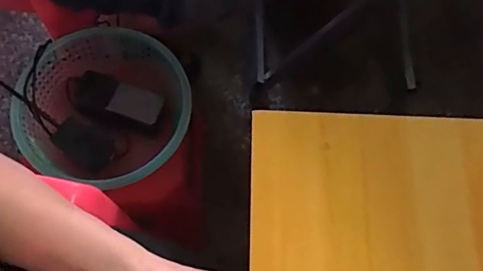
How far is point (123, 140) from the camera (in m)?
0.626
